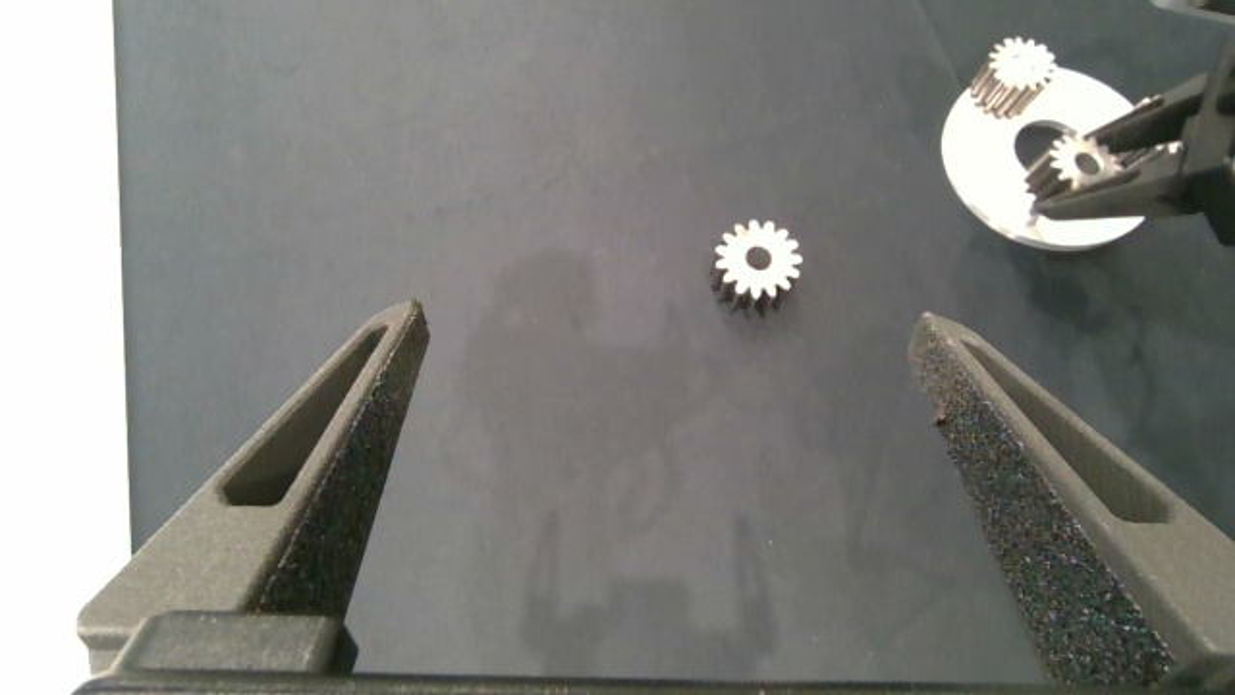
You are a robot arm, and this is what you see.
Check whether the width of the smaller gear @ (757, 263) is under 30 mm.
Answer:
No
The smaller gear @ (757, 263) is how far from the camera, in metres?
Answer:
About 0.387 m
